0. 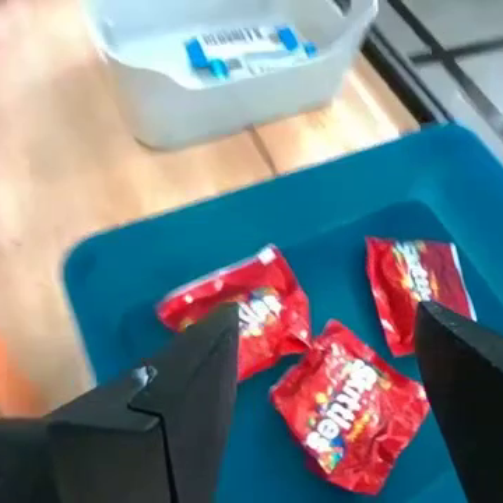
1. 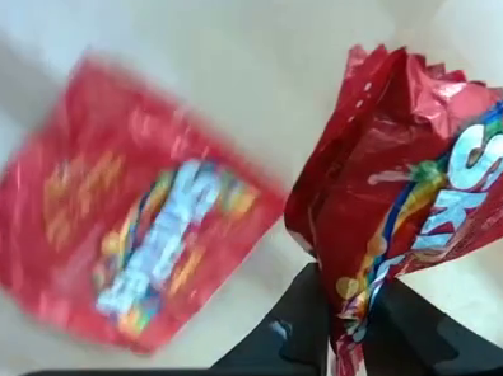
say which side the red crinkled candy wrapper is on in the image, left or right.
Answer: Left.
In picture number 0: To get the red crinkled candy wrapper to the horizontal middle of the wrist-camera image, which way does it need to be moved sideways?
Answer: Left.
